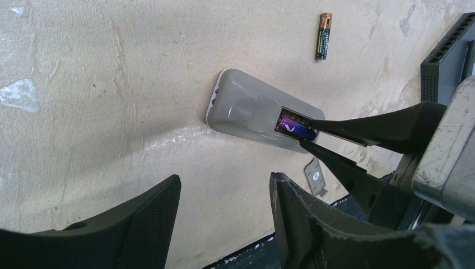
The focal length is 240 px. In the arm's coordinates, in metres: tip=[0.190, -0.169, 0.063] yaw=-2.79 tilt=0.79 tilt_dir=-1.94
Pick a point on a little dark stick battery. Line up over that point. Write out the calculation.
Little dark stick battery: pixel (325, 17)
Where the gripper would land: (192, 150)
Offset right in the image ≈ 0.135 m
Offset up in the image ≈ 0.111 m
Image right, in the arm's axes = (cos(yaw), sin(yaw)) = (cos(-2.79), sin(-2.79)) = (-0.939, -0.344)
Image up, in the arm's axes = (-sin(yaw), cos(yaw)) = (0.344, -0.939)
Move = offset right × image right + offset up × image up = 0.135 × (-0.939, -0.344) + 0.111 × (0.344, -0.939) = (-0.089, -0.151) m
Goal = tip + move = (0.190, -0.169) + (-0.089, -0.151) = (0.101, -0.320) m
Length of the move = √((-0.089)² + (-0.151)²) = 0.175 m
Lined up before moving (within 0.02 m)? 0.175 ≥ 0.02, so no
